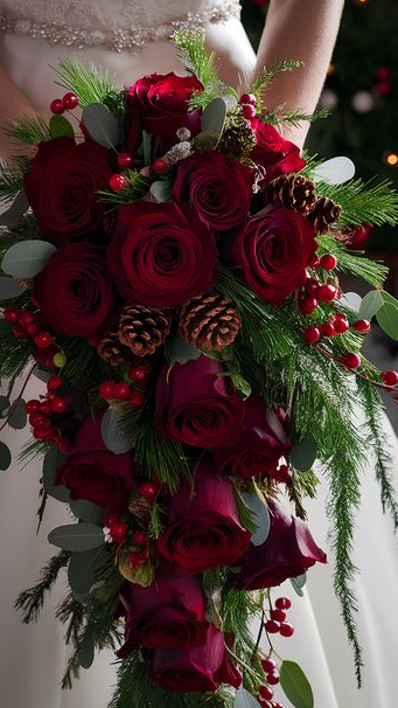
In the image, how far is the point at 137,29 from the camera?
1.09m

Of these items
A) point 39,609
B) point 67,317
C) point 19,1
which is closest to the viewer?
point 67,317

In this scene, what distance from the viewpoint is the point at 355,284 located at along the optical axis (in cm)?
300

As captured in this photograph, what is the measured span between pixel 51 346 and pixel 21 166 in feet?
0.53

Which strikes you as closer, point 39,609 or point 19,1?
point 39,609

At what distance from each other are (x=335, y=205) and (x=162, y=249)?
148 mm

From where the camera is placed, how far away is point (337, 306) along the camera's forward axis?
2.56 feet

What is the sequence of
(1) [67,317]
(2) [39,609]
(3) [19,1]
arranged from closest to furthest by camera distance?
(1) [67,317] → (2) [39,609] → (3) [19,1]

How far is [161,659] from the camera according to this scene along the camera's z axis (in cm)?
73

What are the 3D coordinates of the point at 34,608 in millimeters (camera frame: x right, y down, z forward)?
(-159, 245, 887)

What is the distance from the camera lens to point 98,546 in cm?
75

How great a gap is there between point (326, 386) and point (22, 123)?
0.36 m

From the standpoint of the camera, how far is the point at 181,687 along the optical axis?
2.39ft

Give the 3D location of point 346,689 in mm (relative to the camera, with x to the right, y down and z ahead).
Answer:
(180, 411, 1129)

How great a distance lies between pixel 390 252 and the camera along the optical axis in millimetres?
3012

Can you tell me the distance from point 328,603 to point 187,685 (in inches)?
17.8

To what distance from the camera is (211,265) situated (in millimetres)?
680

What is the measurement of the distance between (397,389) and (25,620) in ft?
1.34

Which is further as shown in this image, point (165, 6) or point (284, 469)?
point (165, 6)

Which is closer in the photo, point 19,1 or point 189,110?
point 189,110

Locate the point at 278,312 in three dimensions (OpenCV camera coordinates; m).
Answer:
(0.06, -0.03, 0.73)

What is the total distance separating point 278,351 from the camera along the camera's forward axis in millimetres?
710

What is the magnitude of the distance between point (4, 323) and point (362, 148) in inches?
85.9
